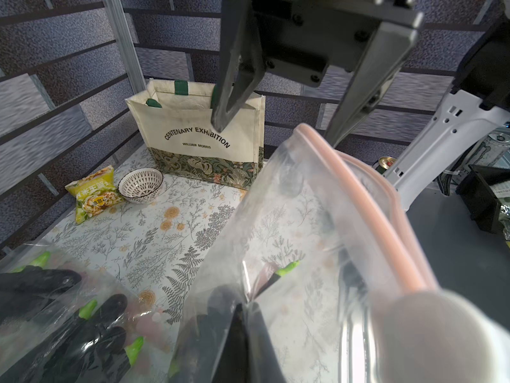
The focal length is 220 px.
Q: Estimate the distance from the fingertips to the eggplant seen at (25, 371).
A: Around 44.5 centimetres.
